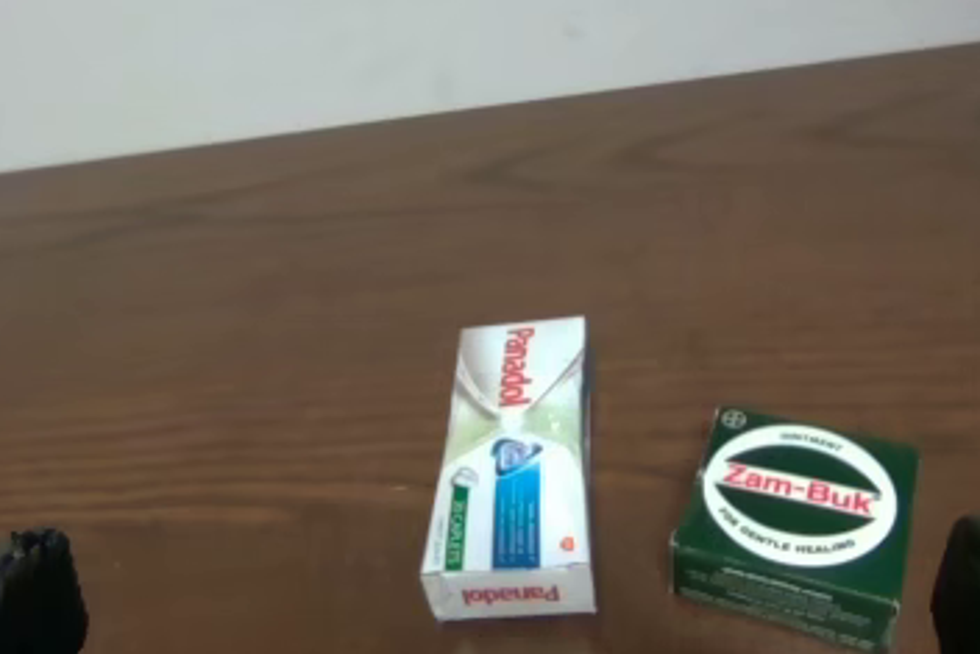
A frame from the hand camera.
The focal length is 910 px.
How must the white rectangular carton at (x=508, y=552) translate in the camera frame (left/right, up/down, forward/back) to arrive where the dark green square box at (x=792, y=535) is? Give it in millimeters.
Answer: 82 mm to the right, 7 mm up, 8 mm back
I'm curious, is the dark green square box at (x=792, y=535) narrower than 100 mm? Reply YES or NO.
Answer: YES
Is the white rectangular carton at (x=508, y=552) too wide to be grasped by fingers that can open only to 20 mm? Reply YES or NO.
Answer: YES
